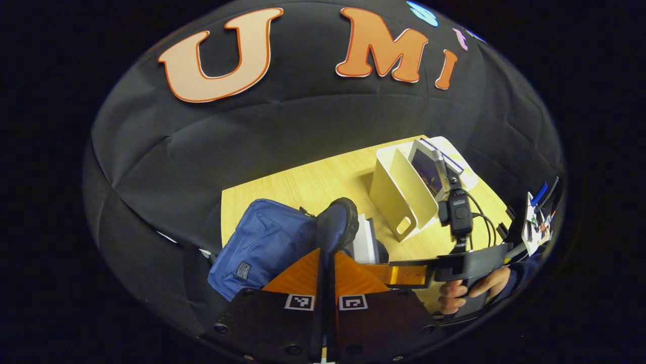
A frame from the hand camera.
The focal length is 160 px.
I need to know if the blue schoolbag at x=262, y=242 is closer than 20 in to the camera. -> yes
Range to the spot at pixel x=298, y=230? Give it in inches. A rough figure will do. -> 15
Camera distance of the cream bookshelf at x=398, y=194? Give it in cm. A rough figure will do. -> 37
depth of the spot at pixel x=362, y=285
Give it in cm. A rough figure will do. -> 8
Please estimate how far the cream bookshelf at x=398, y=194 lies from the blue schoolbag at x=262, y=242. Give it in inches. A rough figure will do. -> 14
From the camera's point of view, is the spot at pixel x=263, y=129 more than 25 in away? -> no
